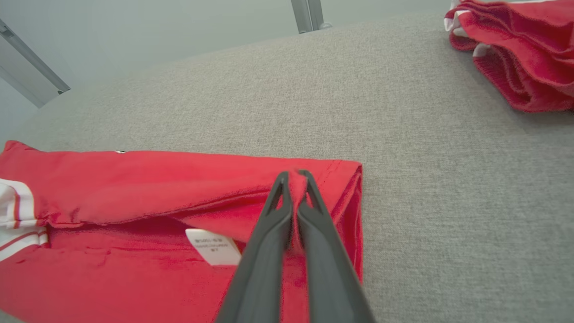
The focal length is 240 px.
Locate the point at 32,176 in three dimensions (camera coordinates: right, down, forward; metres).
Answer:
(-0.277, 0.016, 0.250)

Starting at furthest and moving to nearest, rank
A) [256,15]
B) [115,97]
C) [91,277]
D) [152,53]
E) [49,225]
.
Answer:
1. [152,53]
2. [256,15]
3. [115,97]
4. [49,225]
5. [91,277]

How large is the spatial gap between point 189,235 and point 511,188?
19.0 centimetres

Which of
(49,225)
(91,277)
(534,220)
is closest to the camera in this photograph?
(534,220)

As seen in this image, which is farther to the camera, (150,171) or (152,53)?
(152,53)

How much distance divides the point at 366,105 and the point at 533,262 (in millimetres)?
147

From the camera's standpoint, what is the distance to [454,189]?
150 millimetres

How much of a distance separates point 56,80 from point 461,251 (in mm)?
1338

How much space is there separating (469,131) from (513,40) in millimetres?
65

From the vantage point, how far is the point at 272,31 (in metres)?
0.680

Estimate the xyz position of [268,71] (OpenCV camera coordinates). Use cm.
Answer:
(-2.3, -10.9, 29.4)

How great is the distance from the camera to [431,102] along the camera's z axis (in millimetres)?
195

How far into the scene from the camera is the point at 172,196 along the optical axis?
15.1 cm

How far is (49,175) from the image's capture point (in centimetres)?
24.8

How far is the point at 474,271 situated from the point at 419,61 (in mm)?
189

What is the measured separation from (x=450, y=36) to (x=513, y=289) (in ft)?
0.715

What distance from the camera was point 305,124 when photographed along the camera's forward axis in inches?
8.51

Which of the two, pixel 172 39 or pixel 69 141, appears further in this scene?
pixel 172 39

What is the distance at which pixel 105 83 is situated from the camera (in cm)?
45.6

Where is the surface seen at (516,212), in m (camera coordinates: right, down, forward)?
(0.129, 0.029, 0.134)

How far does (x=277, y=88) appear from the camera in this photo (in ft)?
0.863

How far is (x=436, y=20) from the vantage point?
0.928 feet

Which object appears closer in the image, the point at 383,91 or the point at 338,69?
the point at 383,91
